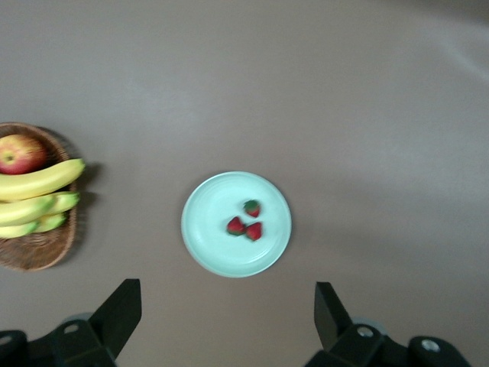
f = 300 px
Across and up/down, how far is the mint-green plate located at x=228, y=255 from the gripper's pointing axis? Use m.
0.027 left / 0.106 down

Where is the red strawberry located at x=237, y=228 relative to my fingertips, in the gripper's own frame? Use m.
0.008 left / 0.046 down / 0.369 forward

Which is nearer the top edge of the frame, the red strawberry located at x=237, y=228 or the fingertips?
The red strawberry located at x=237, y=228

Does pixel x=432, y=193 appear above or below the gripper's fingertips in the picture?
Above

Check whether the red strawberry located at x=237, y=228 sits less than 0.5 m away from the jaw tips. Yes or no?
Yes

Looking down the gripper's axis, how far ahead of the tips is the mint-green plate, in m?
0.399

